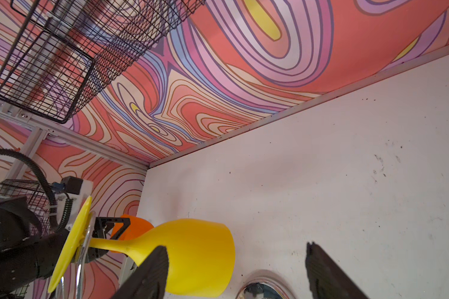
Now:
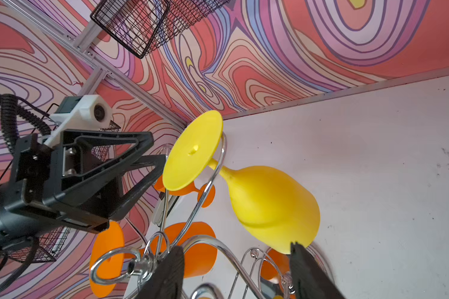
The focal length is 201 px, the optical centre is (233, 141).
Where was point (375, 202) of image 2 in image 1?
[329, 219]
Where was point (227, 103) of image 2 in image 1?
[184, 139]
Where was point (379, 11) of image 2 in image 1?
[295, 40]
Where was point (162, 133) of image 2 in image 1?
[124, 180]
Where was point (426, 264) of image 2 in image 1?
[382, 275]
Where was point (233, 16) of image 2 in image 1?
[165, 60]
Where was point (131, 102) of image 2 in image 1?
[82, 155]
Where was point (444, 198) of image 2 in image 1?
[385, 203]
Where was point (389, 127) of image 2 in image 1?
[329, 141]
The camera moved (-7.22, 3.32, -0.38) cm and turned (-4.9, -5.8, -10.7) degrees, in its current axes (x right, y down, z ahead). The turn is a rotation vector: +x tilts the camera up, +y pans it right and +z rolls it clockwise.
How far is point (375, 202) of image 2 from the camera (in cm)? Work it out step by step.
Match in image 1: (329, 219)
Lens distortion: small, but non-square pixels can throw off triangulation
Depth: about 37.2 cm
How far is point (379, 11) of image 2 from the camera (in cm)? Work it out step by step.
Match in image 1: (295, 40)
Lens distortion: small, but non-square pixels can throw off triangulation
Depth: about 37.6 cm
